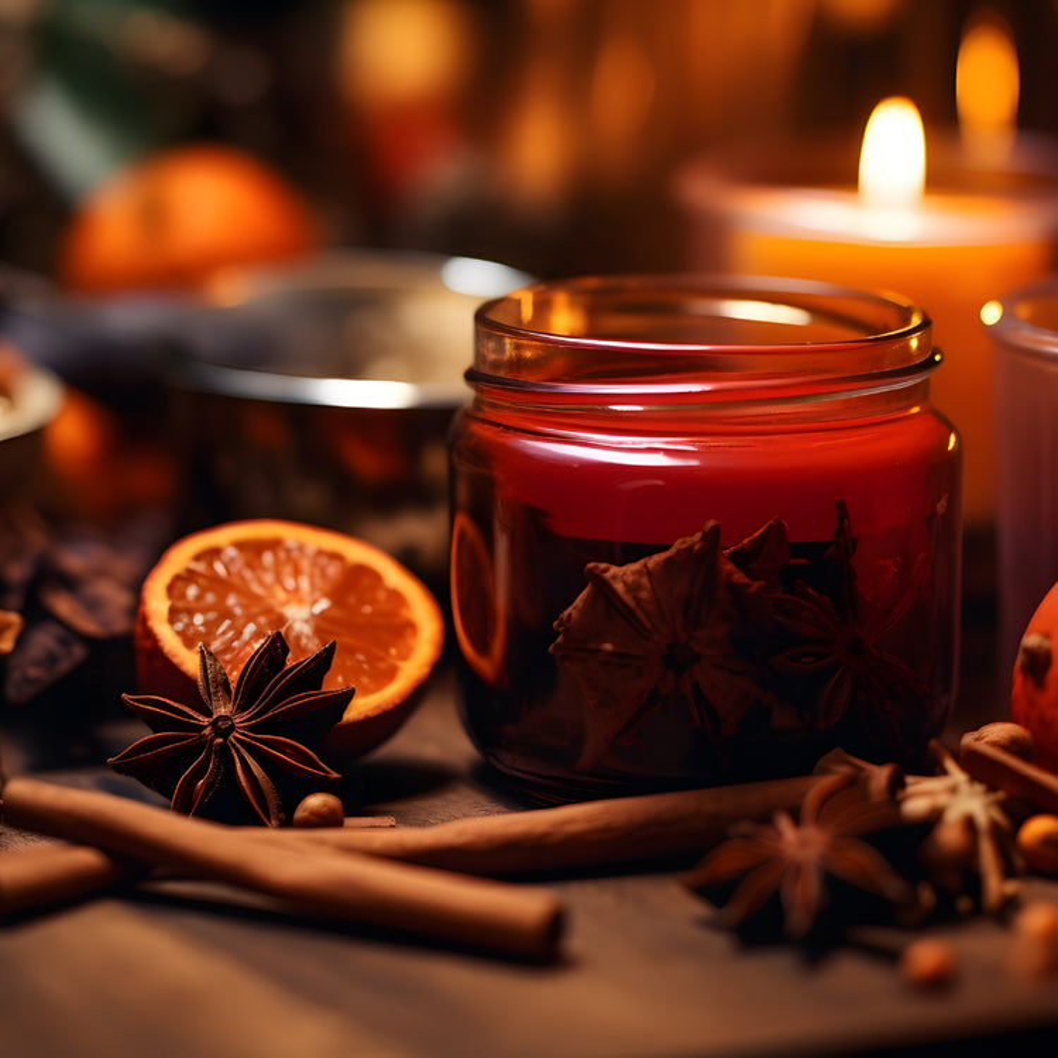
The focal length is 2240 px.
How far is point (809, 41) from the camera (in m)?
0.583
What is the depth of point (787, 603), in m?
0.359
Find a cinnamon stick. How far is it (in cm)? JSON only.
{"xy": [574, 830], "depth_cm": 36.1}
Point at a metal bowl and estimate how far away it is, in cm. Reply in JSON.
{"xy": [333, 394], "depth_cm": 45.0}
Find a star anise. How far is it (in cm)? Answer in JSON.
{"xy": [855, 651], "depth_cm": 36.6}
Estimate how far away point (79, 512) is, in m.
0.513
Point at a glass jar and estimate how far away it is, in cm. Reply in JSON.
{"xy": [700, 531], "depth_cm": 36.0}
